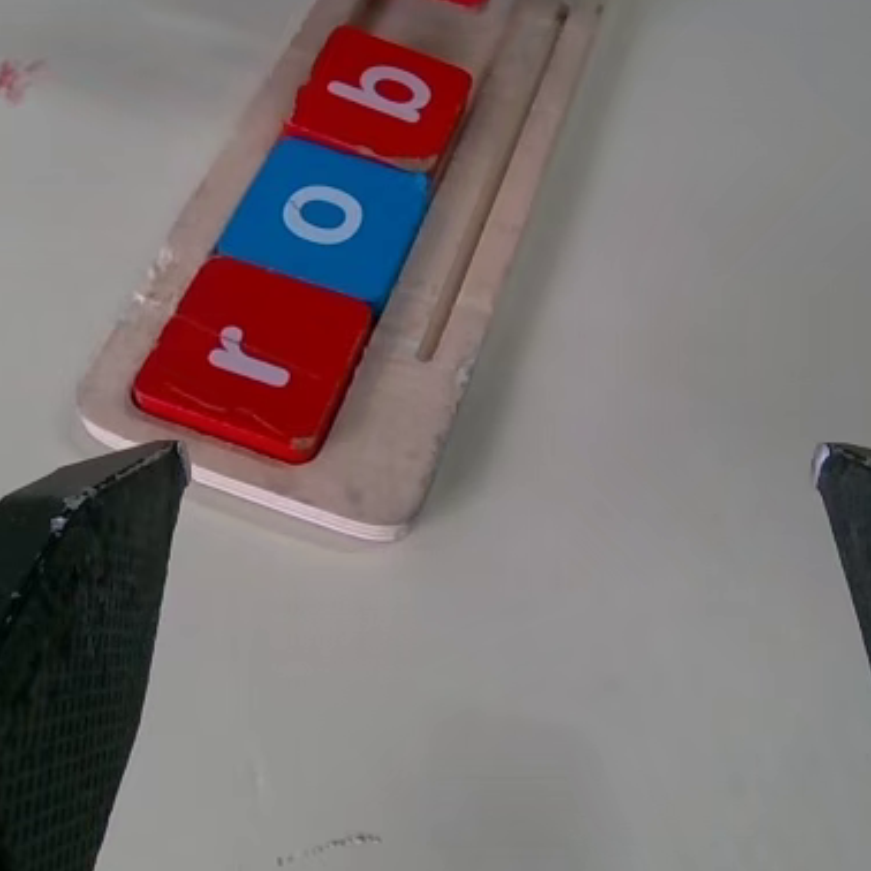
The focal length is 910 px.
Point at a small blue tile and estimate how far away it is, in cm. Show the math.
Position in the image: (328, 217)
Edges: (250, 188), (410, 245)
Apparent size = √((410 − 250)² + (245 − 188)²) = 170 px
True size ≈ 3.1 cm
Depth = focal length × true size / apparent size = 910 × 3.1 / 170 = 16.6 cm
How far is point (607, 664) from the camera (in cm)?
14.2
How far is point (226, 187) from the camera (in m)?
0.167
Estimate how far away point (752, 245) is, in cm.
18.4
